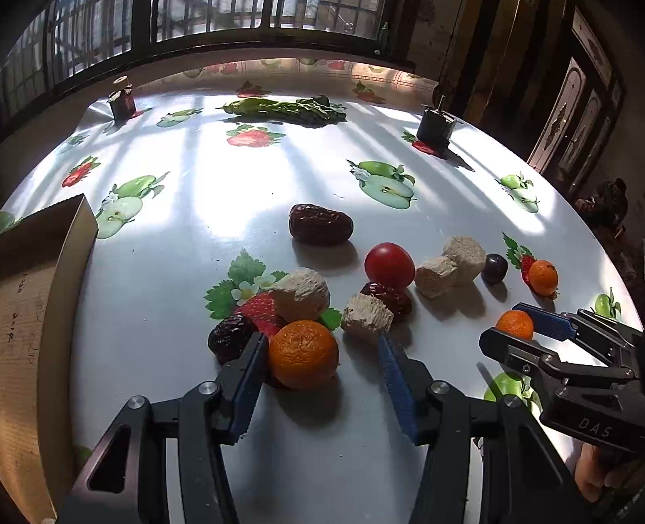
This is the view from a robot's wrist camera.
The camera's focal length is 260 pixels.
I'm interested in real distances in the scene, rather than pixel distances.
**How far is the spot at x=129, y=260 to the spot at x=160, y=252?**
about 2.7 cm

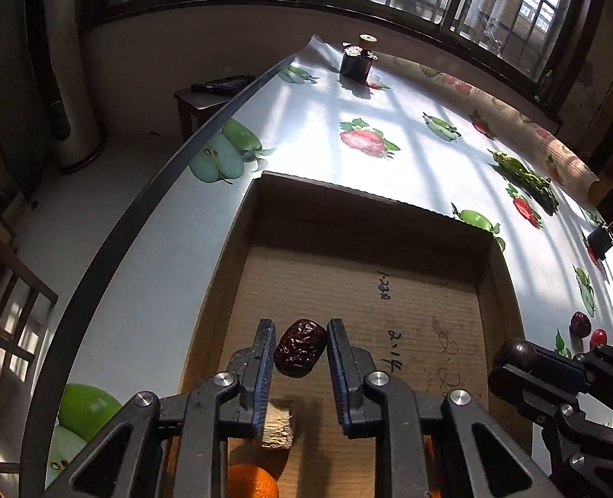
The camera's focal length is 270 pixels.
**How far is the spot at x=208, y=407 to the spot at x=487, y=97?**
about 70.3 cm

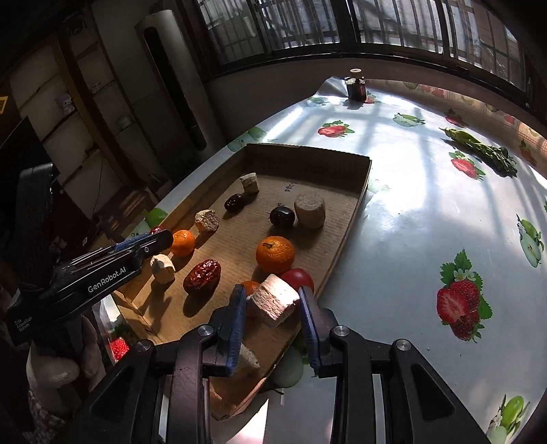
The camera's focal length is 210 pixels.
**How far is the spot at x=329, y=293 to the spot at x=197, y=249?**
about 16.2 cm

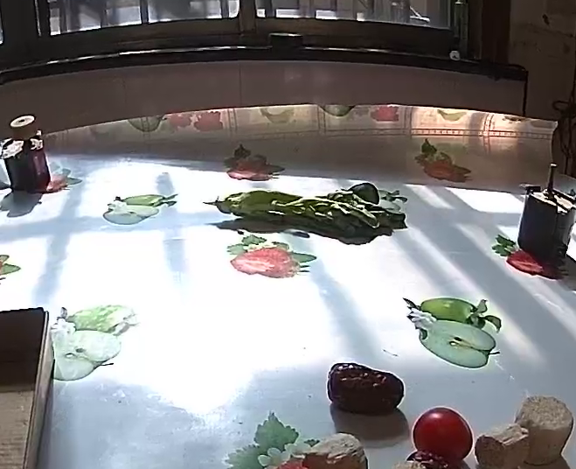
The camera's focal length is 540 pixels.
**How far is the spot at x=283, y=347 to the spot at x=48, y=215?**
about 35.7 cm

